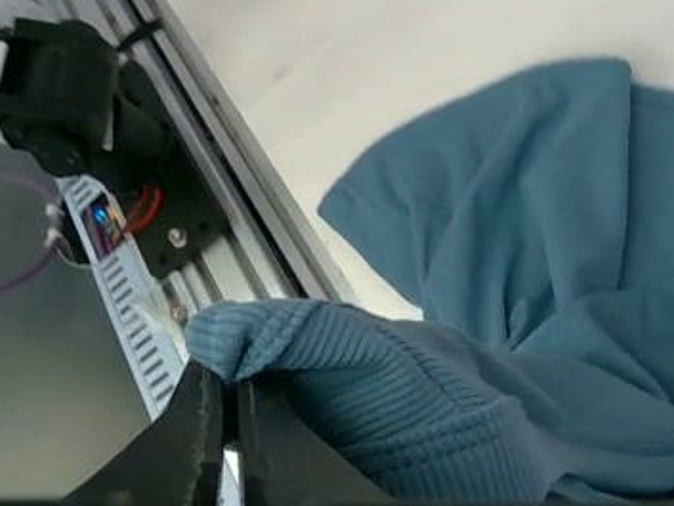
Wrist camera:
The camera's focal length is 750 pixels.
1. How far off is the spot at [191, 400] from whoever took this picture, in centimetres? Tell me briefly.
The distance from the camera to the spot at [191, 400] is 11.2cm.
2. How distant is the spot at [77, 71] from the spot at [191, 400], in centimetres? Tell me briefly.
The spot at [77, 71] lies at a distance from the spot at [191, 400] of about 39.6cm.
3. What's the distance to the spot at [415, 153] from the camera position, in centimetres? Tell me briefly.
The spot at [415, 153] sits 47.4cm from the camera.
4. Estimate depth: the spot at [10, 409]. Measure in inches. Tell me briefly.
Looking through the camera, the spot at [10, 409] is about 22.4in away.
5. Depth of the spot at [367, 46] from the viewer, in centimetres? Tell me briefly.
From the viewpoint of this photo, the spot at [367, 46] is 52.4cm away.
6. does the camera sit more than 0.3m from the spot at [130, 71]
yes
